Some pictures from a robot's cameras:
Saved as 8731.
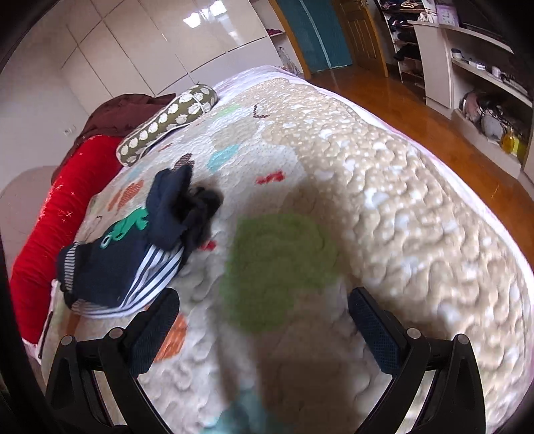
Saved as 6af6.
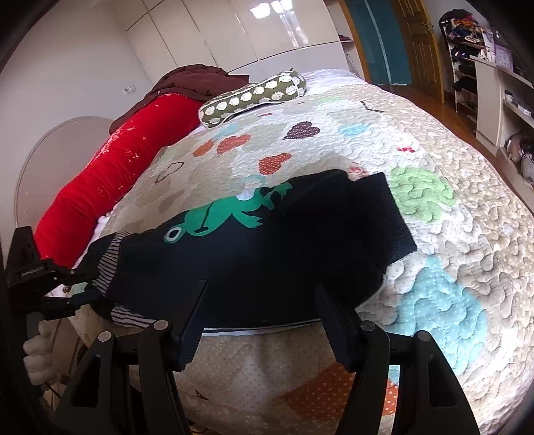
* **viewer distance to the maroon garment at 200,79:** 77 centimetres
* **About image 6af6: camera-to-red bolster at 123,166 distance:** 57 centimetres
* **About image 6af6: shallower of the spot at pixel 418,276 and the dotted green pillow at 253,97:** the spot at pixel 418,276
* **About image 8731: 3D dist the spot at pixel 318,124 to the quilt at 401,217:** 15 centimetres
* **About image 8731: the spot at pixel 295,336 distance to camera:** 10 centimetres
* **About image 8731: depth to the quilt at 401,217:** 11 centimetres
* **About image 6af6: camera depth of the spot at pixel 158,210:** 36 centimetres
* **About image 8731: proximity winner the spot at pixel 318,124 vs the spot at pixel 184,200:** the spot at pixel 184,200
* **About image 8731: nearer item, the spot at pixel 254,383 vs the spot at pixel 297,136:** the spot at pixel 254,383
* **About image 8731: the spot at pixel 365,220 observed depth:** 12 centimetres
